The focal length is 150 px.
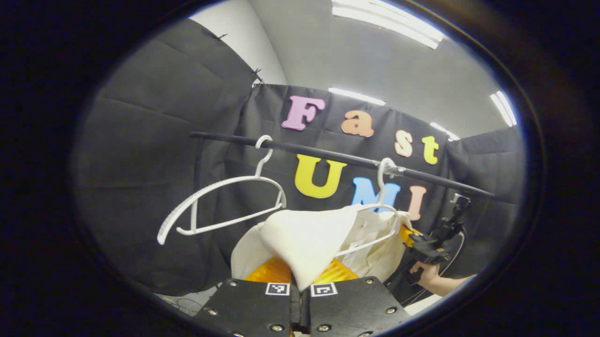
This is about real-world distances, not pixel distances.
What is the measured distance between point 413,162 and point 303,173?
0.732 m

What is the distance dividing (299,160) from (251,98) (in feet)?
2.416

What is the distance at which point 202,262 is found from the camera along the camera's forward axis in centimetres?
71.3

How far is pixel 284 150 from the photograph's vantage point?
0.298 m

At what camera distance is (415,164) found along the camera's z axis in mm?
766

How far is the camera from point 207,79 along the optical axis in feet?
2.092

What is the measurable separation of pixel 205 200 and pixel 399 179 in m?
1.293

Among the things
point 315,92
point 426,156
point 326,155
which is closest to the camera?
point 326,155

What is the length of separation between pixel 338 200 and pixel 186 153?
94.2 cm

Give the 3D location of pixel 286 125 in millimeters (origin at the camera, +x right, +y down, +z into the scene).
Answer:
(-91, -357, 1001)

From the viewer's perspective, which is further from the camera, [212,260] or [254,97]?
[254,97]

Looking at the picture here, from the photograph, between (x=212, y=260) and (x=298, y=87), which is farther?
(x=298, y=87)

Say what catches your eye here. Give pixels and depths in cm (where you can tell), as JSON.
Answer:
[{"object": "cream garment", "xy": [304, 238]}, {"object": "empty white hanger", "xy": [220, 206]}, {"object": "black rail", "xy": [328, 153], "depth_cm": 27.8}]

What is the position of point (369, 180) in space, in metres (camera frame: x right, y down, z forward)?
(0.420, 0.070, 0.830)

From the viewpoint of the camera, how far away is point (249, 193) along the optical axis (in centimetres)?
90.6

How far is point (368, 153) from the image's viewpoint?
2.781 ft

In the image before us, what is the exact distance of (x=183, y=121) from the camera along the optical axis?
596mm

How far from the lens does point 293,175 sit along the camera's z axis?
0.904m
